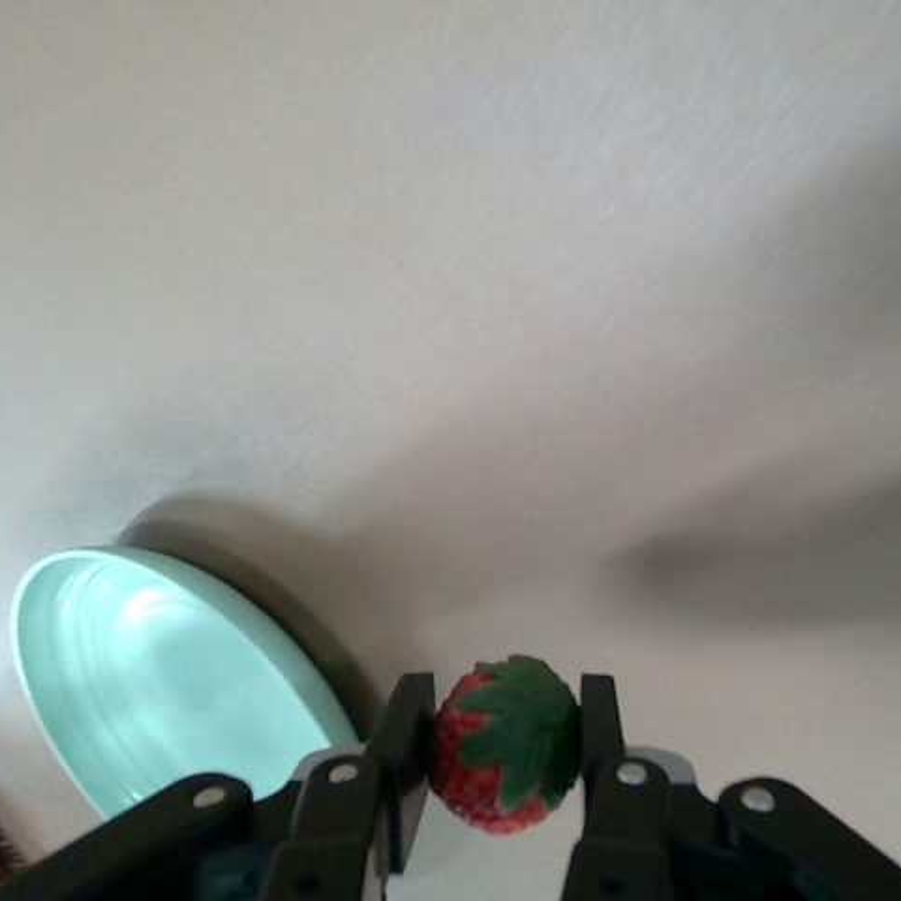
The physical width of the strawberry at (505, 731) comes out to 2.9 cm.
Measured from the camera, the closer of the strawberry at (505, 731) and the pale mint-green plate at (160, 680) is the strawberry.
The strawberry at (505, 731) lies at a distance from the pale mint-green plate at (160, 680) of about 29.1 cm.
